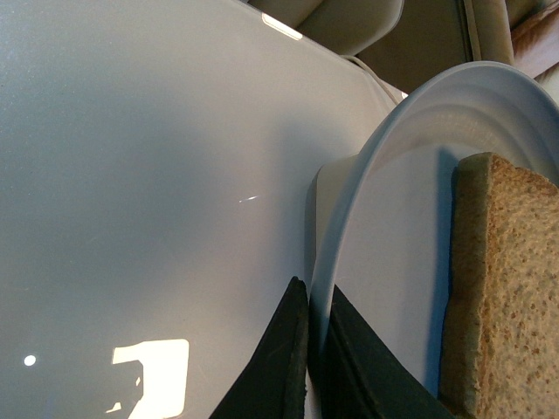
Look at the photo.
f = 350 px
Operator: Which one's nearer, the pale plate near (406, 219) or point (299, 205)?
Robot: the pale plate near (406, 219)
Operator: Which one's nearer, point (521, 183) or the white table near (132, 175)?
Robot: point (521, 183)
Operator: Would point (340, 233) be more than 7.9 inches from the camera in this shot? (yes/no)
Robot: no
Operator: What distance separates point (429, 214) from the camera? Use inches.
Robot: 5.5 inches
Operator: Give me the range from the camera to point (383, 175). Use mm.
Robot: 124 millimetres
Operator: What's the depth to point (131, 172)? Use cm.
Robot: 35.5 centimetres
